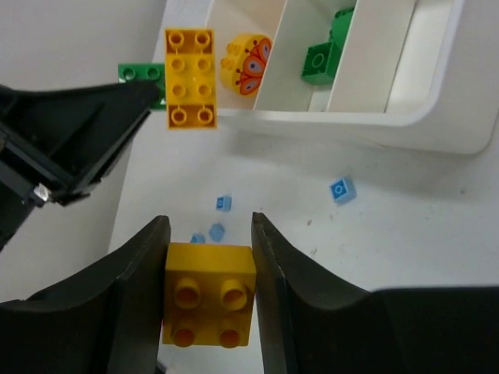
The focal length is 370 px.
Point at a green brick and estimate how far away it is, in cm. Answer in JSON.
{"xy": [149, 71], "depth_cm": 24.4}
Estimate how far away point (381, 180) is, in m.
0.283
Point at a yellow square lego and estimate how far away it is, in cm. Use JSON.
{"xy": [209, 279], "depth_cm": 12.0}
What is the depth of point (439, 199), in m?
0.244
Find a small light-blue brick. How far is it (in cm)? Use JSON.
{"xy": [342, 190], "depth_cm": 29.9}
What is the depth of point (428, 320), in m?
0.032
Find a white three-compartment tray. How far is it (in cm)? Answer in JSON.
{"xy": [435, 29], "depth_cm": 27.1}
